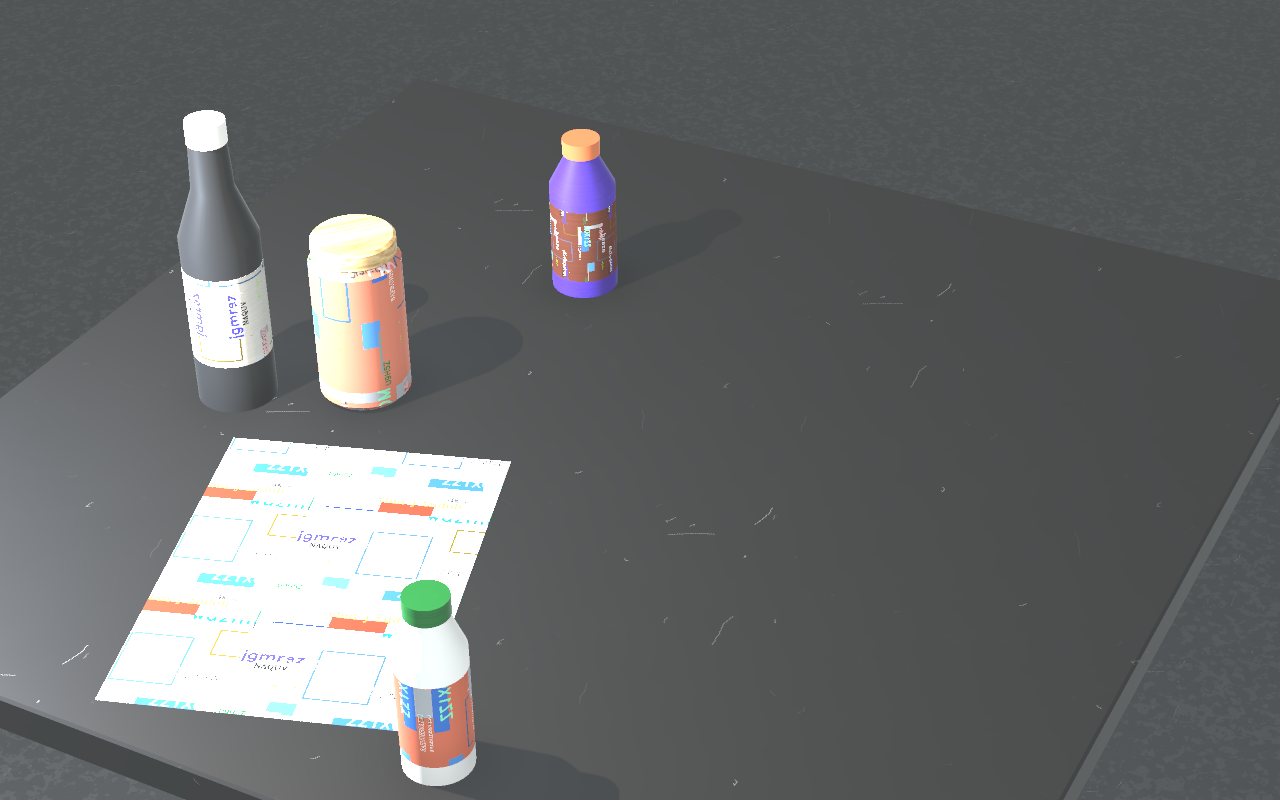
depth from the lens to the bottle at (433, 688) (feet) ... 5
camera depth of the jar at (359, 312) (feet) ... 6
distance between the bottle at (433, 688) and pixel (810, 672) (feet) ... 1
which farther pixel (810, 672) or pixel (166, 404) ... pixel (166, 404)
